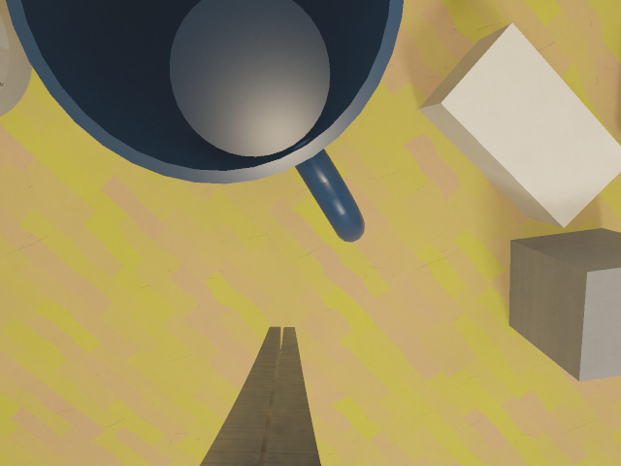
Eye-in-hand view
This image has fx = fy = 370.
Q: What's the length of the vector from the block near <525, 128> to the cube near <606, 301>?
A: 8.3 centimeters
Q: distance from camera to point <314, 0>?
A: 15.0 centimeters
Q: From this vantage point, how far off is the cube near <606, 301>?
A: 16.1 centimeters
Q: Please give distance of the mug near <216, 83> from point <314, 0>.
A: 5.8 centimeters
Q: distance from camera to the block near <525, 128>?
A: 16.7 centimeters
